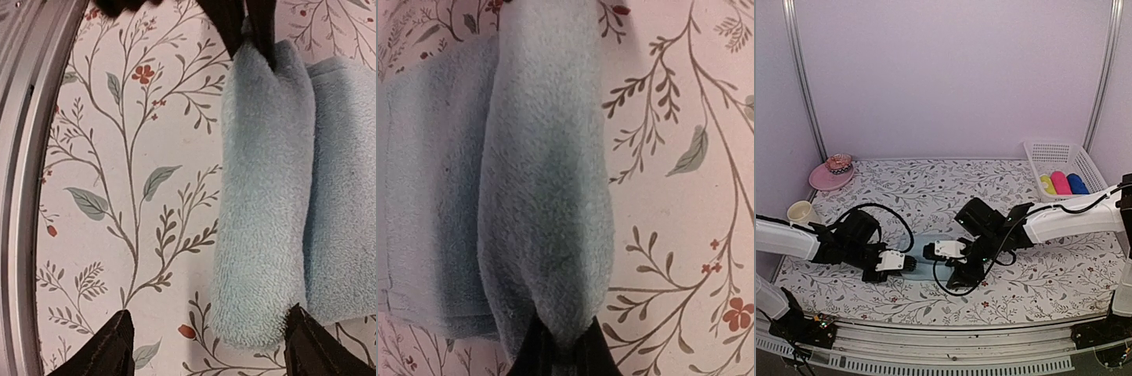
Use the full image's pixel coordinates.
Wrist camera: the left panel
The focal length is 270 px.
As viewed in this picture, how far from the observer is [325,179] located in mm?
128

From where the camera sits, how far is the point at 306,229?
12.5 centimetres

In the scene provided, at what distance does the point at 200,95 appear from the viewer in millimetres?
165

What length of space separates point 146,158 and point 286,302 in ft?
0.366

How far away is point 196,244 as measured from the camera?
148 mm

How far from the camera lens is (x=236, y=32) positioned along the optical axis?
0.116 meters

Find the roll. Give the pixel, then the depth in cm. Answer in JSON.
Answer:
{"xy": [268, 188], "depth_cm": 10.4}

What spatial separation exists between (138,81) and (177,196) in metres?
0.085

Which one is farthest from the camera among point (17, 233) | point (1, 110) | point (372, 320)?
point (1, 110)

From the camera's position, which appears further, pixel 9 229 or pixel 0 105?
pixel 0 105

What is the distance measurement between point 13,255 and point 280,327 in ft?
0.560

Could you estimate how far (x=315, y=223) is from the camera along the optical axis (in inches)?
4.91

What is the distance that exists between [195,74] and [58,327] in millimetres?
190

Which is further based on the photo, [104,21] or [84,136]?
[104,21]

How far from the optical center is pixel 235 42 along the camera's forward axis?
4.72 inches

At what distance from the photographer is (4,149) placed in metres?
0.171

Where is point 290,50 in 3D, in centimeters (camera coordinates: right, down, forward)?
(5.8, -8.0, 13.2)

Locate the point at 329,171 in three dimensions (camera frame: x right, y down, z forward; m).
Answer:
(0.075, -0.009, 0.127)
